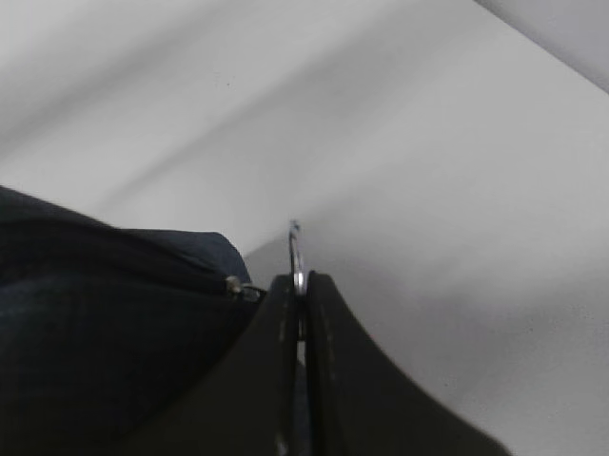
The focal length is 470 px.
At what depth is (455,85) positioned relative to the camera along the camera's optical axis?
0.278m

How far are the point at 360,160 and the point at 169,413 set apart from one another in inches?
8.48

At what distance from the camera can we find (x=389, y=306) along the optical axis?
22.4 centimetres

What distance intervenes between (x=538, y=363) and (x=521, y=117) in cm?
13.2

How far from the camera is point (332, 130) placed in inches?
11.11

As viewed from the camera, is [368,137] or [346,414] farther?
[368,137]

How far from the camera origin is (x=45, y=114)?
355mm

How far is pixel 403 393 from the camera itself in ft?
0.230

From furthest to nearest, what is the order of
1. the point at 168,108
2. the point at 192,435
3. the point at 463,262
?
1. the point at 168,108
2. the point at 463,262
3. the point at 192,435

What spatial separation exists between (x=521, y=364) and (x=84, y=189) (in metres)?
0.277

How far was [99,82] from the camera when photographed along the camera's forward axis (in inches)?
13.99

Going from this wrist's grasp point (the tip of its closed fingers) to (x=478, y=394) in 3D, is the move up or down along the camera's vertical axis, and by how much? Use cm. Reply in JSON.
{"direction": "down", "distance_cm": 5.2}

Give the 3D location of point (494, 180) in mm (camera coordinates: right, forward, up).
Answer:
(98, 244, 16)

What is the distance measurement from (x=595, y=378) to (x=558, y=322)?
25 millimetres

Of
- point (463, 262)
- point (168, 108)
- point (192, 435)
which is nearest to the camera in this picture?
point (192, 435)

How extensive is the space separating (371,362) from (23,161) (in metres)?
0.344

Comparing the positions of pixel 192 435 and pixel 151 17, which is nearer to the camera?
pixel 192 435

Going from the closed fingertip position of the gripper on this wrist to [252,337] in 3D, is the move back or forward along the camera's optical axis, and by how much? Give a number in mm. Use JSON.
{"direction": "back", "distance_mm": 34}

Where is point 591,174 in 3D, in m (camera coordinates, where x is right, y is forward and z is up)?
(0.141, 0.234, 0.018)

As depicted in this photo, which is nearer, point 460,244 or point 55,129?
point 460,244

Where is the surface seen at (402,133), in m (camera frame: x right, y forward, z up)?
(0.055, 0.271, 0.045)

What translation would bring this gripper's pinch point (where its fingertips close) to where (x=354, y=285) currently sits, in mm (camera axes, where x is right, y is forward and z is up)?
(25, 111, -12)

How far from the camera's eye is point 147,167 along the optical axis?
308mm

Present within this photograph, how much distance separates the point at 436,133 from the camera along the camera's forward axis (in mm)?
266

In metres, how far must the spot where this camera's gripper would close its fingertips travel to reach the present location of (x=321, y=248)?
0.126

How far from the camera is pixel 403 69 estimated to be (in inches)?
11.51
